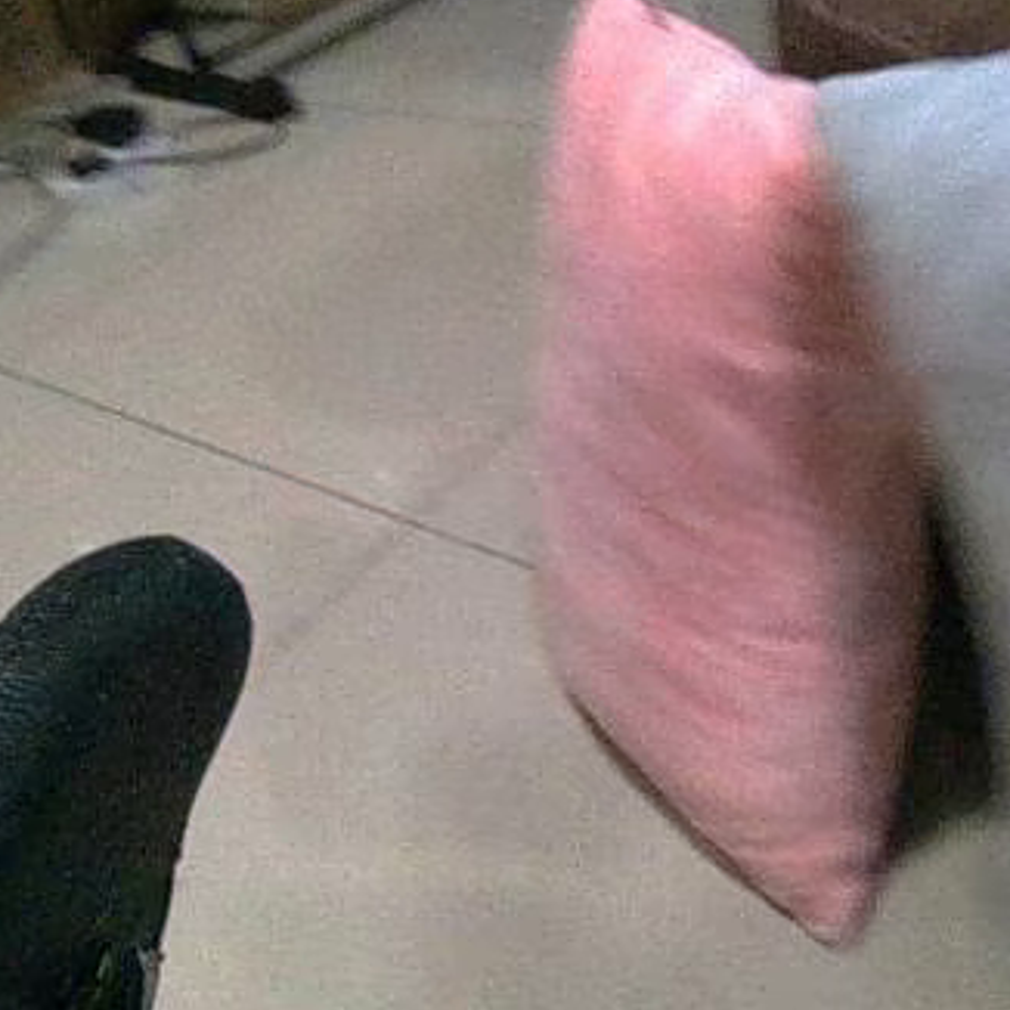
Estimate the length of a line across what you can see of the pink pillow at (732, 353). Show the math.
Actual size ≈ 36.7 cm
Edges: (732, 48), (732, 865)
Size in the image = 865 - 48 = 817 px
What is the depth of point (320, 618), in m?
0.84
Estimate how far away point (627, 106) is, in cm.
49.1
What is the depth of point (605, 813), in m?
0.67
